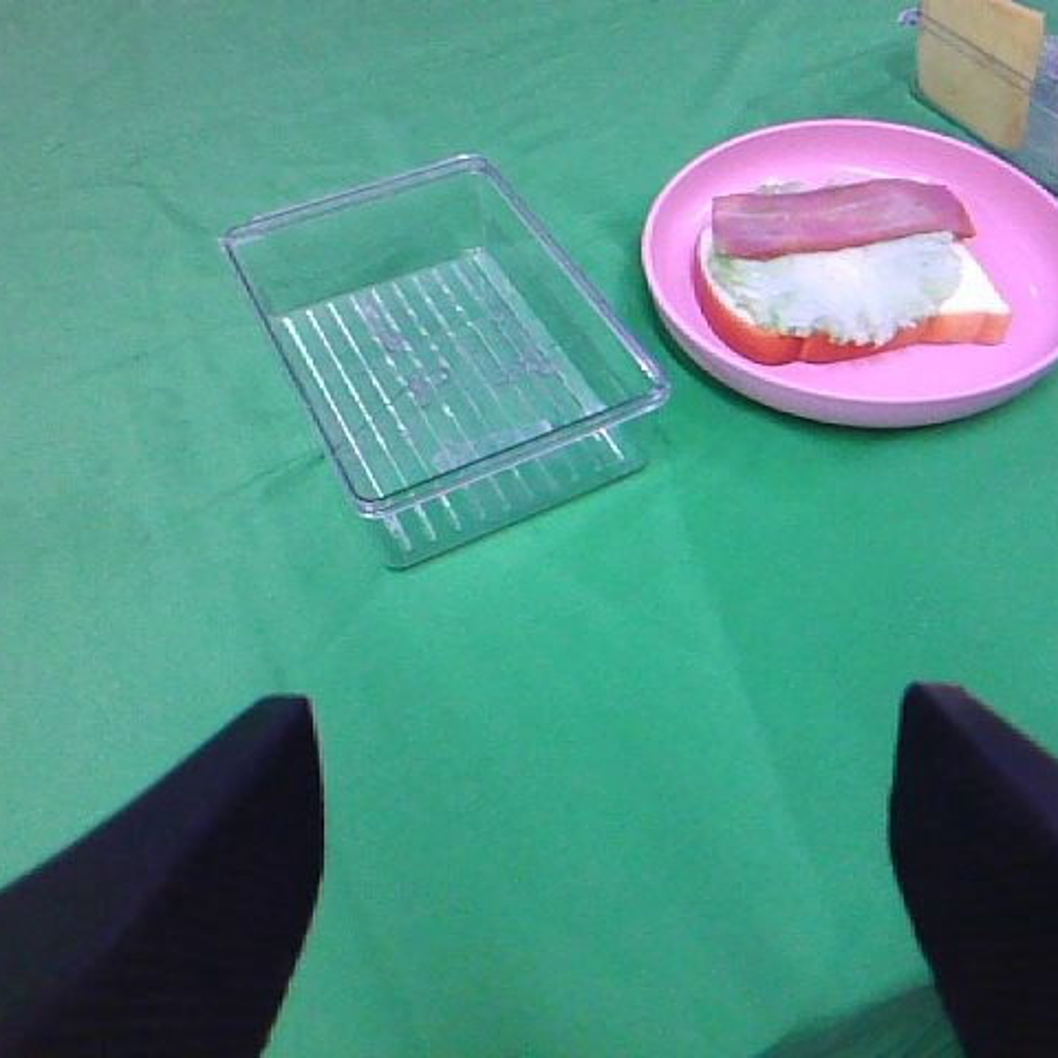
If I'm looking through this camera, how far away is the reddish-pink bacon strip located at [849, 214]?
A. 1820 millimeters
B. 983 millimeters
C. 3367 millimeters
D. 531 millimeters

D.

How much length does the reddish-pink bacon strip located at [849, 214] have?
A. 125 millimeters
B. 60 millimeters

A.

